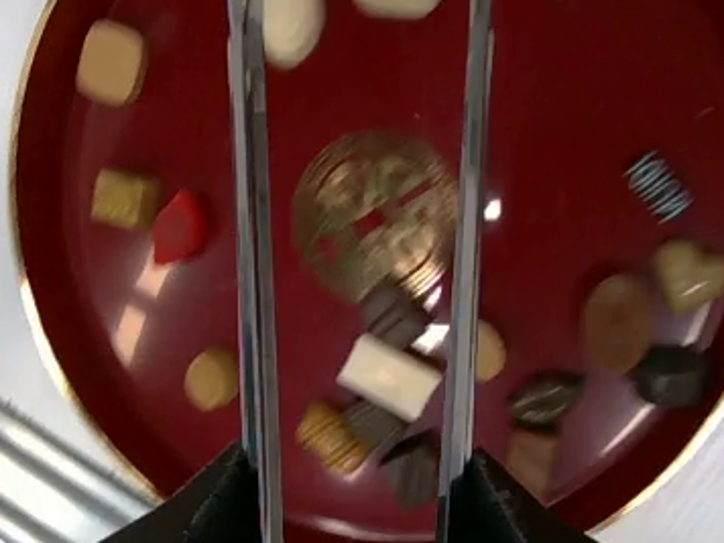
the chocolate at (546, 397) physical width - 2.7 centimetres.
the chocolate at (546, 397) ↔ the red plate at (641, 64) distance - 12.9 centimetres.
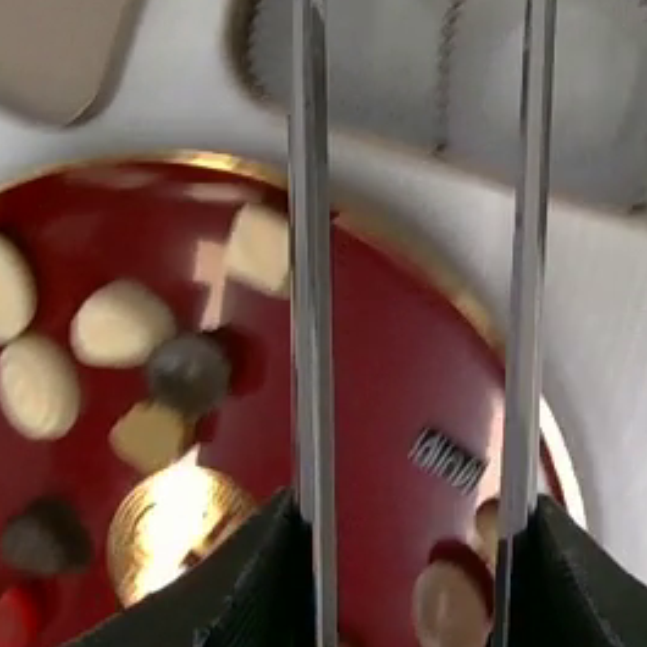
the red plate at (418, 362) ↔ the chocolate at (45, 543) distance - 15.9 centimetres.
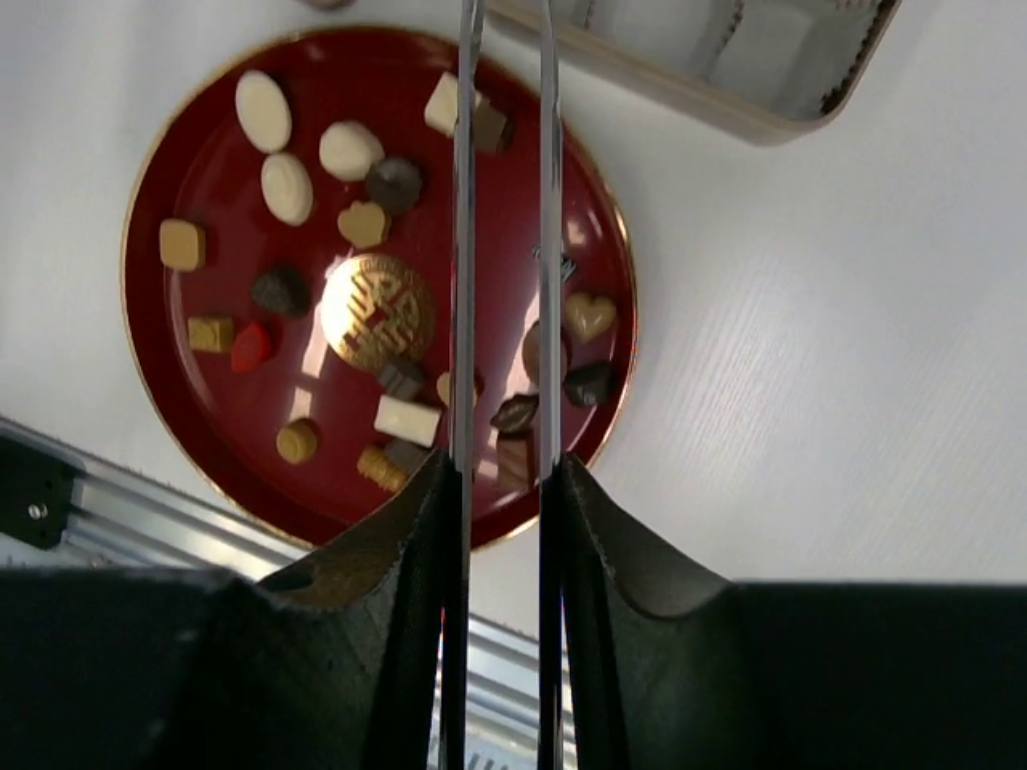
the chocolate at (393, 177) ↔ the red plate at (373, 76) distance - 5.8 centimetres.
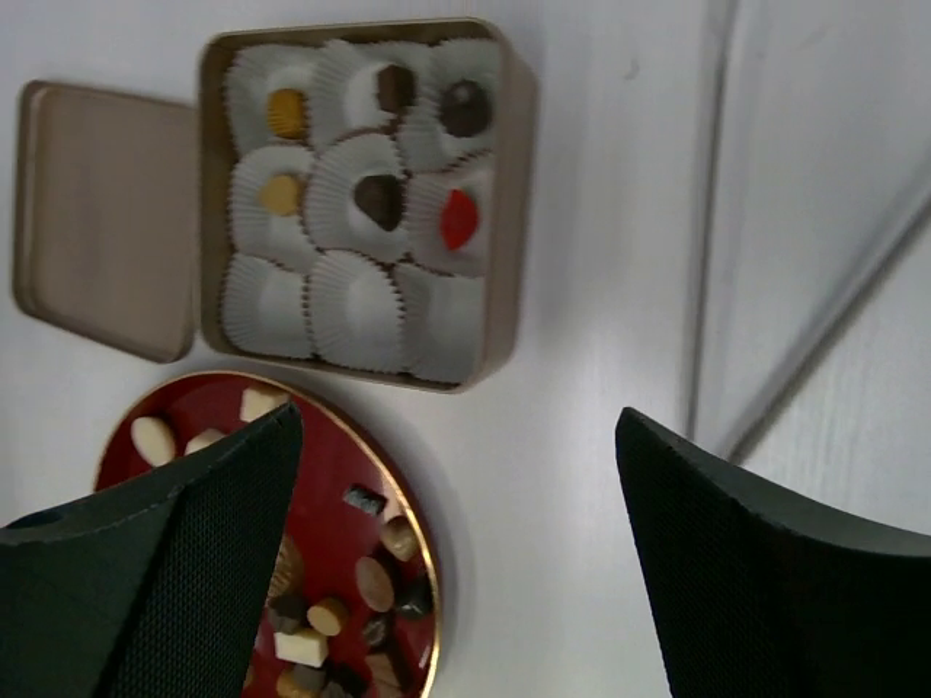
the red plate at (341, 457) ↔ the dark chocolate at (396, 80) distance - 23.7 centimetres.
